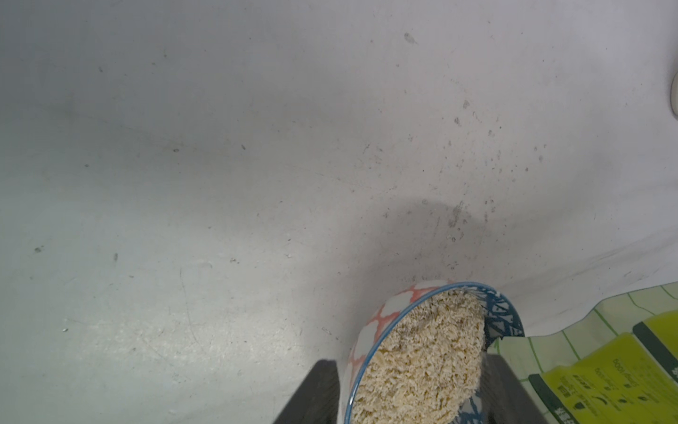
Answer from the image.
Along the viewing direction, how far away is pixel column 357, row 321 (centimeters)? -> ~20.4 cm
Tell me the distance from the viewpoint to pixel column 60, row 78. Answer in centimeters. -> ~14.1 cm
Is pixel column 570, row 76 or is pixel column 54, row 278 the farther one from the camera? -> pixel column 570, row 76
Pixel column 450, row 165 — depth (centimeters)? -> ~20.7 cm
